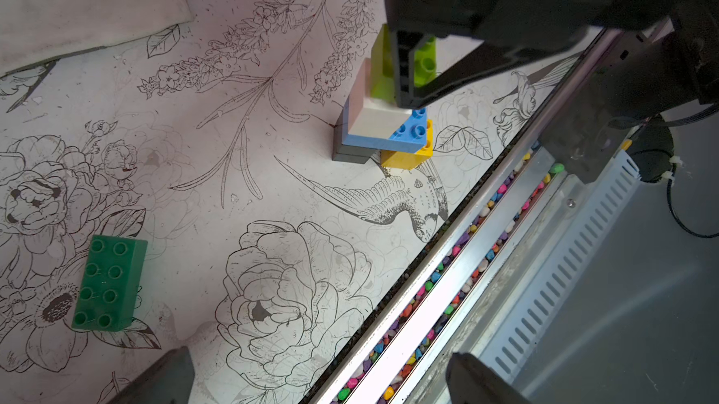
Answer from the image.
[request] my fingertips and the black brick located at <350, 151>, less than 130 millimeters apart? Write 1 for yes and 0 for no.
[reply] 0
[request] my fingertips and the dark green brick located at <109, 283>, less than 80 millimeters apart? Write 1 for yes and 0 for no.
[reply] 0
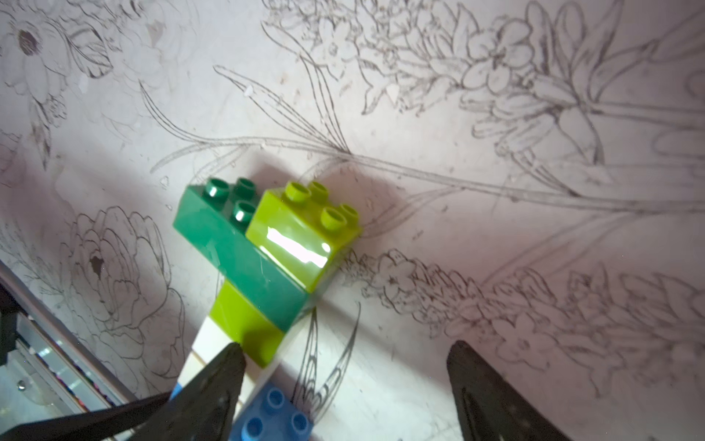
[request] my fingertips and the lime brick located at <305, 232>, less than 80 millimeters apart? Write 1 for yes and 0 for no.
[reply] 1
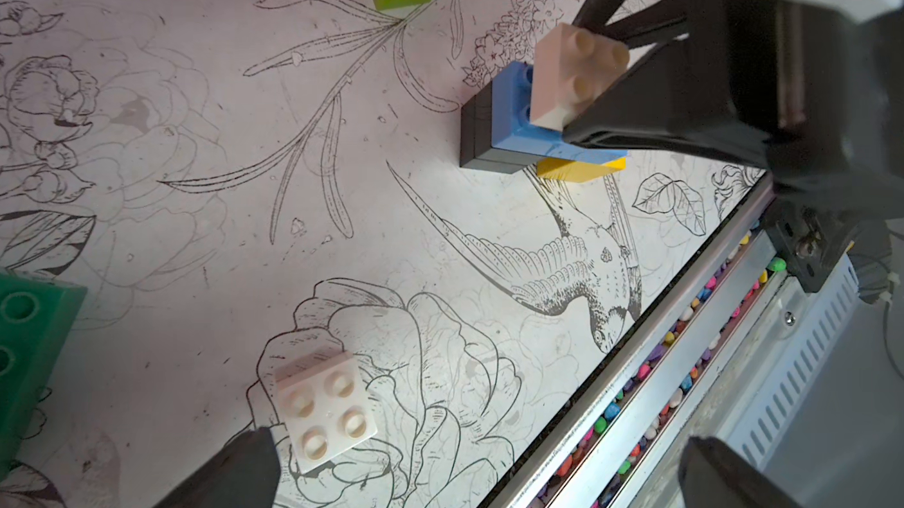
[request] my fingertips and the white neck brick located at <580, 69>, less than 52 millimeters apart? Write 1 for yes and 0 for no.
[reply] 0
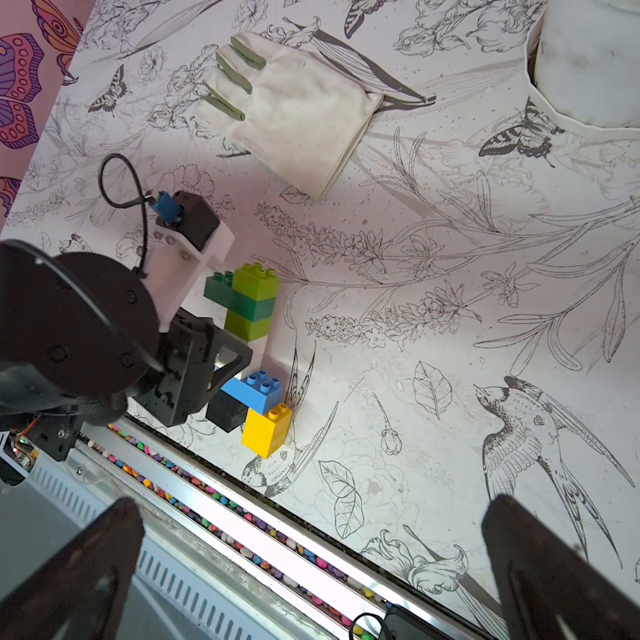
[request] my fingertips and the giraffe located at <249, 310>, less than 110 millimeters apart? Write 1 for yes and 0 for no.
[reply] 0
